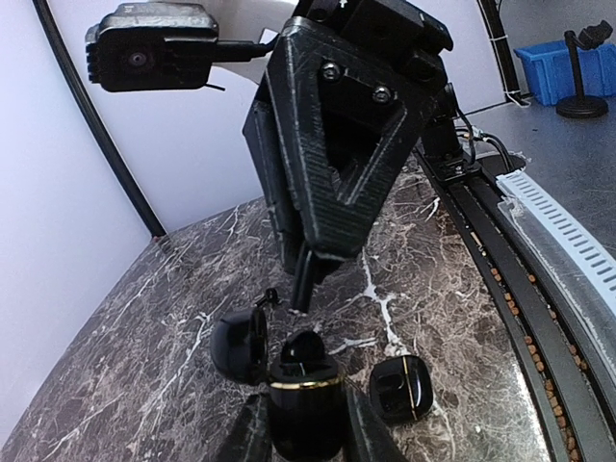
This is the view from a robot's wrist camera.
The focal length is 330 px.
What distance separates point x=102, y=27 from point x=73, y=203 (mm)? 748 mm
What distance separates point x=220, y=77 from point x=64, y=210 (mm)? 482 mm
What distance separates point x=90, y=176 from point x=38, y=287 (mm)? 338 mm
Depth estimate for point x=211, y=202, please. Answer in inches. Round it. 34 in
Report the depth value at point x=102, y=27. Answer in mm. 91 mm
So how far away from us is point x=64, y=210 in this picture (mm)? 638 mm
